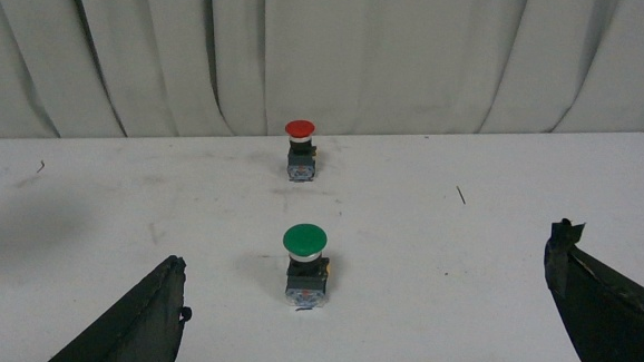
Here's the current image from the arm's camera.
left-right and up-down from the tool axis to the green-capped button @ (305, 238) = 1.5 cm to the left, 18.5 cm down
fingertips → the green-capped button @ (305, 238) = 29.1 cm
